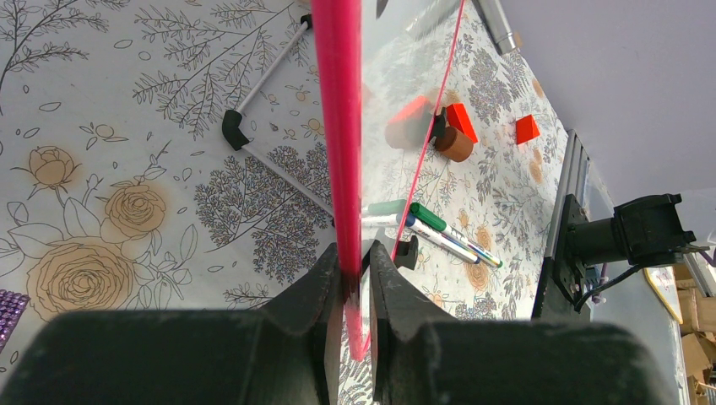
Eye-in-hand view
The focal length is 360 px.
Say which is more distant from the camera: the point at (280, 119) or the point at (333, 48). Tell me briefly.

Farther: the point at (280, 119)

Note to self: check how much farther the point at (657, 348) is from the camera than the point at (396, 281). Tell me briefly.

It's 60.7 cm deeper.

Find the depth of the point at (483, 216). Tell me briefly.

41.2 cm, roughly.

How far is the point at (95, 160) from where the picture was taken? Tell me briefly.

18.0 cm from the camera.

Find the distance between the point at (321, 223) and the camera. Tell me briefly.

The camera is 26.0 cm from the point at (321, 223).

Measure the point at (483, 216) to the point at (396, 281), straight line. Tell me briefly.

Estimated: 33.6 cm.

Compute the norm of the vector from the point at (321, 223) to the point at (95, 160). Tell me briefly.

Close to 13.6 cm.

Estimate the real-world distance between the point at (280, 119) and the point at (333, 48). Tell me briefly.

They're about 21.9 cm apart.

